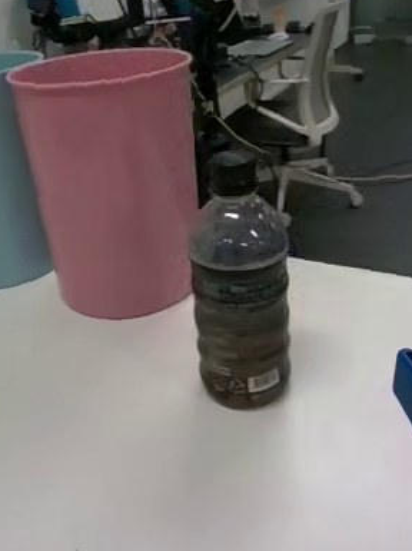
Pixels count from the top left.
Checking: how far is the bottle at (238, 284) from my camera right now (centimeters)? about 36.4 centimeters
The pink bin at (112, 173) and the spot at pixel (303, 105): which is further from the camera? the spot at pixel (303, 105)
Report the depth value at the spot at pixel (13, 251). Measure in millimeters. about 576 millimeters
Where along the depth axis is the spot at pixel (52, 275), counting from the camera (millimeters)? about 606 millimeters
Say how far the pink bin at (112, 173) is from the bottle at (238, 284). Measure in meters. about 0.157 meters
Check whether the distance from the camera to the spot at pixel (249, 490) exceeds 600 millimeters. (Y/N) N
